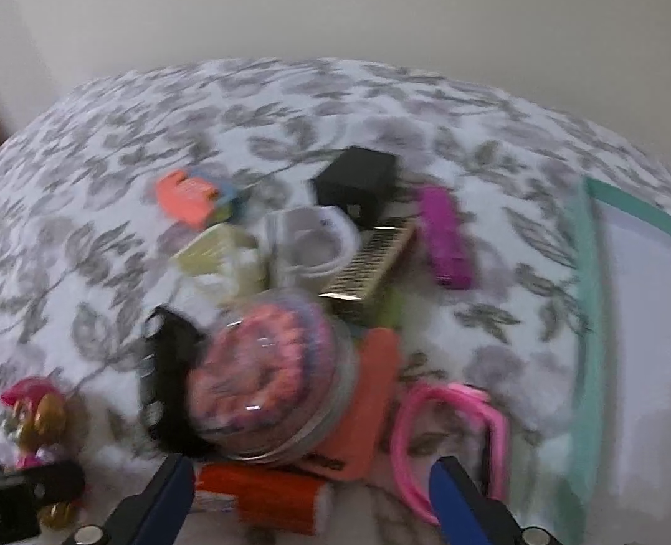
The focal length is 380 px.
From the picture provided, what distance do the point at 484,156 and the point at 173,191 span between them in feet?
0.758

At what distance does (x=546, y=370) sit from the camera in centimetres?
16.8

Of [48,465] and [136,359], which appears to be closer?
[48,465]

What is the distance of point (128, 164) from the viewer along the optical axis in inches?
12.58

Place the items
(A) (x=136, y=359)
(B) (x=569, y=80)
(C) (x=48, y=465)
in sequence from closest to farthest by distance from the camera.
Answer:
(C) (x=48, y=465), (A) (x=136, y=359), (B) (x=569, y=80)

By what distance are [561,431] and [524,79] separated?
38.3cm

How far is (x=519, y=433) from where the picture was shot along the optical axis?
5.85 inches

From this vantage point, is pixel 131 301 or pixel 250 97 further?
pixel 250 97

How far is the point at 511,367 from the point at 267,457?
0.403 feet

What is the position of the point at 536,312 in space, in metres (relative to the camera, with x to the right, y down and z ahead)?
(0.111, 0.017, 0.190)

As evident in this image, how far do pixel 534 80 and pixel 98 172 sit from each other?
46.8cm

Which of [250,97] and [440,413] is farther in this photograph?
[250,97]

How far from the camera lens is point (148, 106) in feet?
1.351

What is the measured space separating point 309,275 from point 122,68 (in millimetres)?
682

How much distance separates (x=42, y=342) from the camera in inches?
7.70

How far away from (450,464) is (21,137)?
2.500ft

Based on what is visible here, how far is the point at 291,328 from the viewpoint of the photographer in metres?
0.144

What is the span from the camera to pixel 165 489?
8.0 centimetres

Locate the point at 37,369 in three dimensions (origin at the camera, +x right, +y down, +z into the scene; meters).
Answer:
(-0.188, 0.051, 0.183)

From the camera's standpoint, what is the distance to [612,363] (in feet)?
0.539

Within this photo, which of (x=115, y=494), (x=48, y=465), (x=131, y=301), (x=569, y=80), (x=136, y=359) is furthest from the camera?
(x=569, y=80)

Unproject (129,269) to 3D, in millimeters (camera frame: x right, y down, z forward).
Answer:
(-134, -7, 228)

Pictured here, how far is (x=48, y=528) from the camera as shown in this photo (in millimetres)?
120
